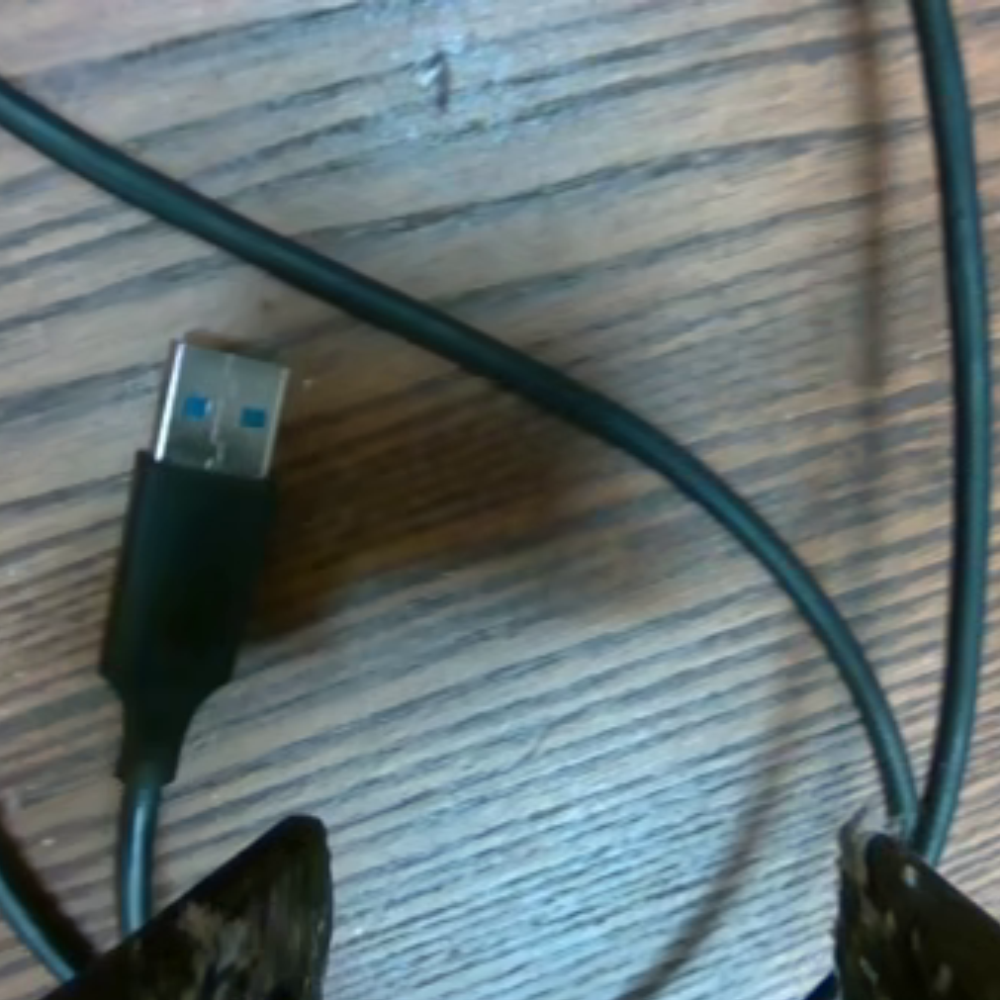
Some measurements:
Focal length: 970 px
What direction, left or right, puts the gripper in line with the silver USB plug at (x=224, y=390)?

Looks like left.

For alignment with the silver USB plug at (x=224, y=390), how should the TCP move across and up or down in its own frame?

Move 41 mm left and 40 mm up.

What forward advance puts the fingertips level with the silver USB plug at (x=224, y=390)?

That'd be 31 mm.

